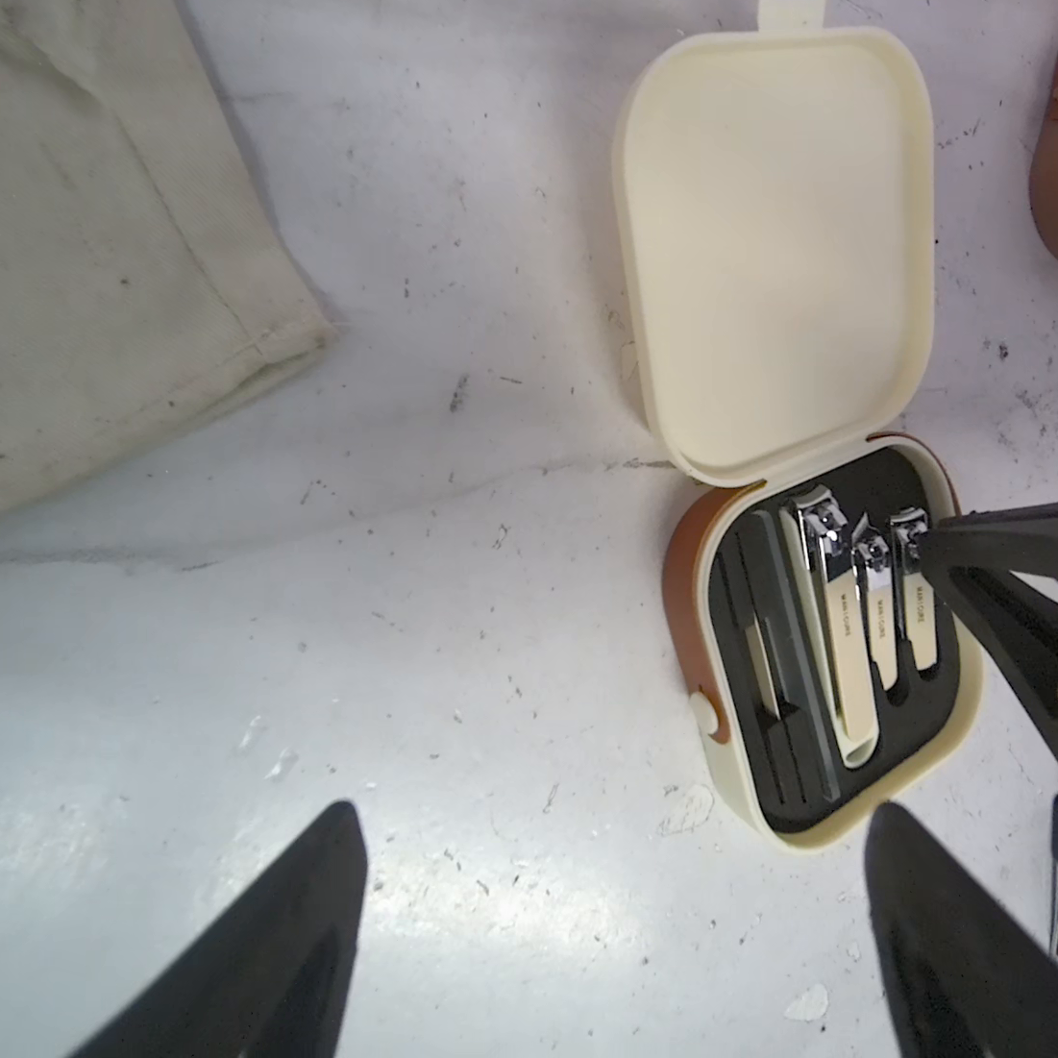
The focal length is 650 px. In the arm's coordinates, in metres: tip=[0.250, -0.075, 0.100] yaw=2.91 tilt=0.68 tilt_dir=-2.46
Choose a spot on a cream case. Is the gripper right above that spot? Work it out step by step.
Cream case: pixel (807, 832)
Spot straight below the gripper: (483, 694)
Error right in the image ≈ 0.100 m
Error up in the image ≈ -0.050 m
Image right, in the arm's axes = (cos(yaw), sin(yaw)) = (cos(2.91), sin(2.91)) = (-0.973, 0.230)
Image up, in the arm's axes = (-sin(yaw), cos(yaw)) = (-0.230, -0.973)
Move = error right × image right + error up × image up = 0.100 × (-0.973, 0.230) + (-0.050) × (-0.230, -0.973) = (-0.086, 0.072) m
Goal = tip + move = (0.250, -0.075) + (-0.086, 0.072) = (0.164, -0.003) m
Distance to move = √((-0.086)² + 0.072²) = 0.112 m
Lined up (within 0.02 m)? 0.112 ≥ 0.02, so no
